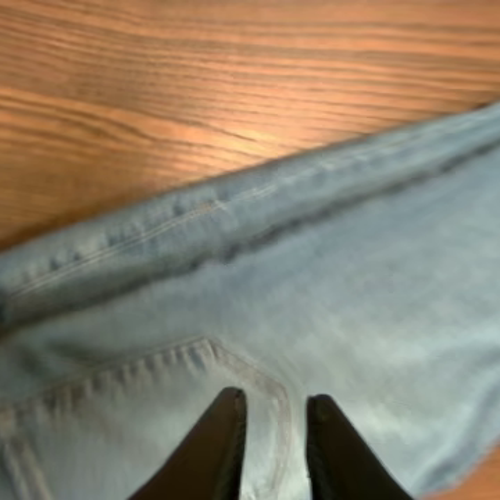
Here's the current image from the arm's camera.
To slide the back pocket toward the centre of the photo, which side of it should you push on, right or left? Left.
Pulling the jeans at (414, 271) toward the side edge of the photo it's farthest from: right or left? Left.
